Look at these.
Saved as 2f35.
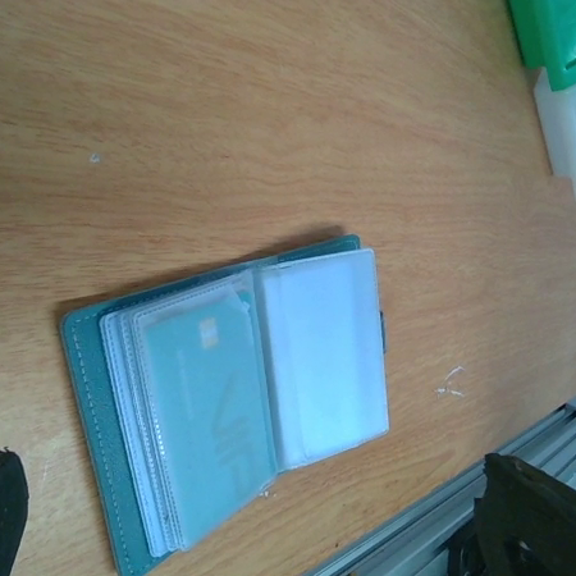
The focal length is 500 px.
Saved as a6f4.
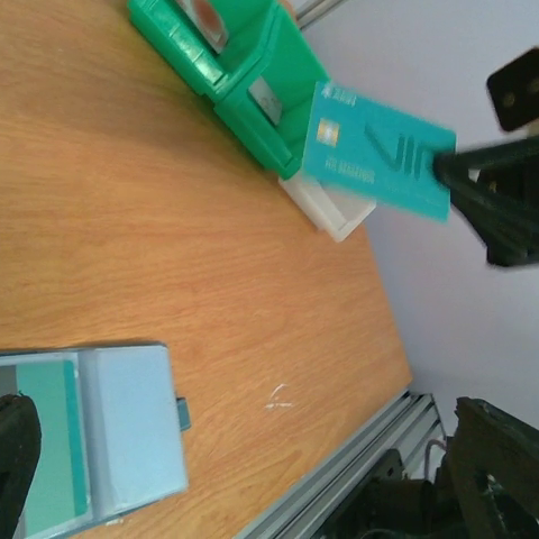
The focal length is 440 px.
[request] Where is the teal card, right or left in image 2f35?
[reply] Left.
